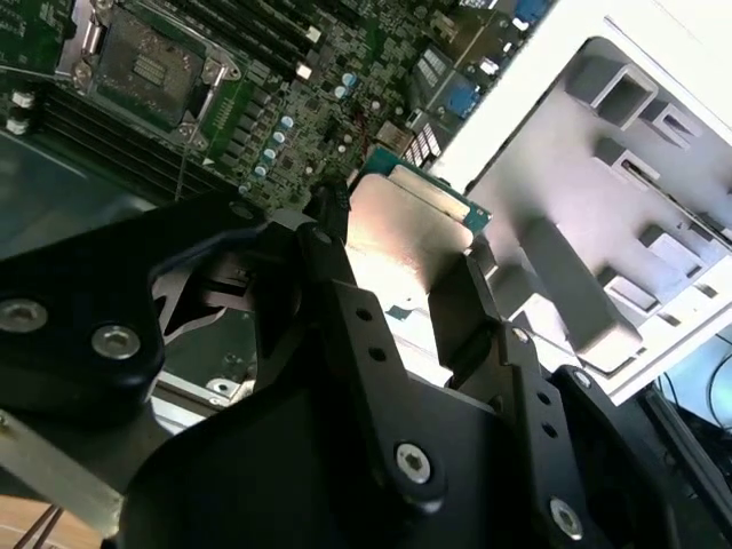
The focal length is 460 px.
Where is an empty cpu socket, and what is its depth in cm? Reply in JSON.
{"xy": [143, 68], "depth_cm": 29.1}
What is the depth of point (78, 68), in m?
0.288
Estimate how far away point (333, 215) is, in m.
0.130
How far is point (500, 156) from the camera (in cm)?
33.8
